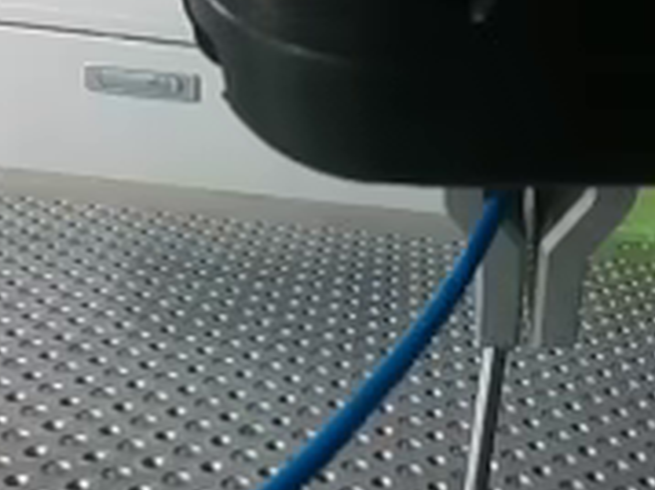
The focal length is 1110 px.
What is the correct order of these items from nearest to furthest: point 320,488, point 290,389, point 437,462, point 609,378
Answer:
point 320,488 < point 437,462 < point 290,389 < point 609,378

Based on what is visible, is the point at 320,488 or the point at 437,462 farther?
the point at 437,462

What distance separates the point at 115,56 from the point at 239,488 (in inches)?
33.79

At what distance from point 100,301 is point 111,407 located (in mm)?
113

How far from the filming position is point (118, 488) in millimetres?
376

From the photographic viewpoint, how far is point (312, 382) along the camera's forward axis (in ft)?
1.533

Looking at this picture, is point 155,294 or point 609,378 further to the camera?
point 155,294

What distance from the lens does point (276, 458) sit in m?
0.402

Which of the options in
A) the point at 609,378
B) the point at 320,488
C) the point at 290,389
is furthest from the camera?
the point at 609,378

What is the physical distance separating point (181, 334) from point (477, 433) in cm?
19.4

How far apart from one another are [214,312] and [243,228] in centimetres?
13.9

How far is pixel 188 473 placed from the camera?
0.389 m

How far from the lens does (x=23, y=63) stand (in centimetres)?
118.5

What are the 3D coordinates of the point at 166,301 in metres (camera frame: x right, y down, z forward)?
(-0.077, 0.027, 0.543)

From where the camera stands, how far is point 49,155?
3.947 ft

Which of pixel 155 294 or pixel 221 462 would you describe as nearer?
pixel 221 462

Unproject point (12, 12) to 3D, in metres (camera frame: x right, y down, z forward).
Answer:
(-0.318, -0.236, 1.182)

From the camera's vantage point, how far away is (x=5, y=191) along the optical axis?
0.695m

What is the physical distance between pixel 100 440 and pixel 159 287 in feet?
0.527

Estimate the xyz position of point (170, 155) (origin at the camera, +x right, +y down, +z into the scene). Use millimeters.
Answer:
(-163, -93, 1190)

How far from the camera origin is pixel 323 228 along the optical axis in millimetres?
681

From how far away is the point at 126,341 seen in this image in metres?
0.494

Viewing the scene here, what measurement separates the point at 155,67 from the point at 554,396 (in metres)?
0.790
